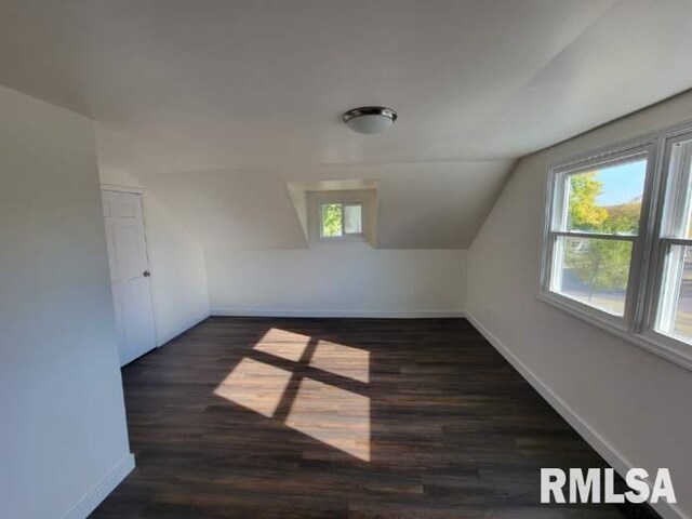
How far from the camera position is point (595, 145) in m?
2.09

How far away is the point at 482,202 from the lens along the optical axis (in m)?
3.69

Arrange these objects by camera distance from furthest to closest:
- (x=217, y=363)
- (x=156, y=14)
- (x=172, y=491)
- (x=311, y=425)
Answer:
(x=217, y=363), (x=311, y=425), (x=172, y=491), (x=156, y=14)

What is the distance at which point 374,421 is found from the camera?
7.83 feet

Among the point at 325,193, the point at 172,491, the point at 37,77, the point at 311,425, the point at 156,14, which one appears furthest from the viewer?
the point at 325,193

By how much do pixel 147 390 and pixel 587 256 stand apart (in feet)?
12.4

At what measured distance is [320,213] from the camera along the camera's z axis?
15.4 ft

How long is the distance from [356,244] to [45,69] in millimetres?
3775

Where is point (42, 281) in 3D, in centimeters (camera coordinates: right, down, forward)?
(-139, 10, 146)

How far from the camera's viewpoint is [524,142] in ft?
7.98

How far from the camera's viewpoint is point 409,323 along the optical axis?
455 cm

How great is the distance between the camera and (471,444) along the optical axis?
212cm

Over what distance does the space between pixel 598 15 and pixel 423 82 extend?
578 millimetres

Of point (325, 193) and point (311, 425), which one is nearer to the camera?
point (311, 425)

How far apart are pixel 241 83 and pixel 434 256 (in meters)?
3.82

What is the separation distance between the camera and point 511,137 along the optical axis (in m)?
2.29

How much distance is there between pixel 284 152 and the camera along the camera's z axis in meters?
2.62

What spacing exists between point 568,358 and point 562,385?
0.23 m

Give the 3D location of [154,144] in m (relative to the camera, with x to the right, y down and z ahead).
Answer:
(-1.41, -0.84, 2.33)

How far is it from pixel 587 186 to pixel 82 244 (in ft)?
10.5

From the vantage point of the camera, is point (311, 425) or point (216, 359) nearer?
point (311, 425)

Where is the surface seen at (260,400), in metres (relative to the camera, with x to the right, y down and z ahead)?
(-0.72, 1.18, 2.67)

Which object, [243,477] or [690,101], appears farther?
[243,477]
